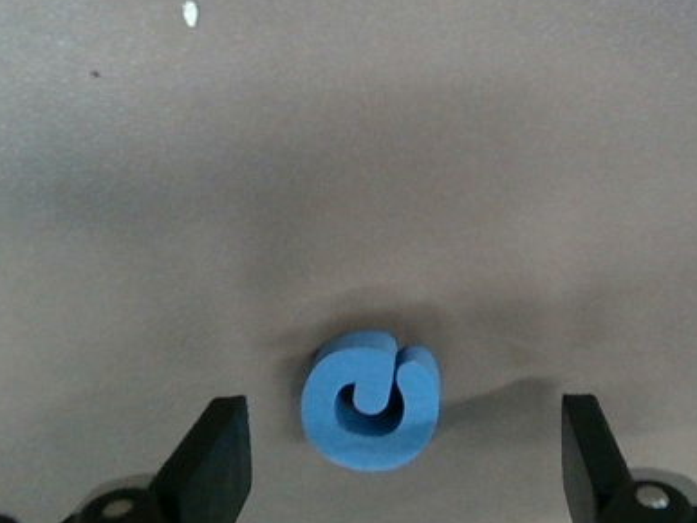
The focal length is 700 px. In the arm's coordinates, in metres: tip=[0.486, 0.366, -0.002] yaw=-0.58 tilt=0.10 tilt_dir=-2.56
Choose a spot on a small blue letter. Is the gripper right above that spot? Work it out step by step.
Small blue letter: pixel (369, 403)
Where the gripper would land: (404, 421)
Gap right in the image ≈ -0.008 m
Gap up in the image ≈ 0.007 m
Image right, in the arm's axes = (cos(yaw), sin(yaw)) = (cos(-0.58), sin(-0.58)) = (0.836, -0.548)
Image up, in the arm's axes = (-sin(yaw), cos(yaw)) = (0.548, 0.836)
Move = gap right × image right + gap up × image up = -0.008 × (0.836, -0.548) + 0.007 × (0.548, 0.836) = (-0.003, 0.010) m
New position = tip + move = (0.486, 0.366) + (-0.003, 0.010) = (0.483, 0.376) m
Distance to move = √((-0.003)² + 0.010²) = 0.010 m
Lined up (within 0.02 m)? 0.010 < 0.02, so yes
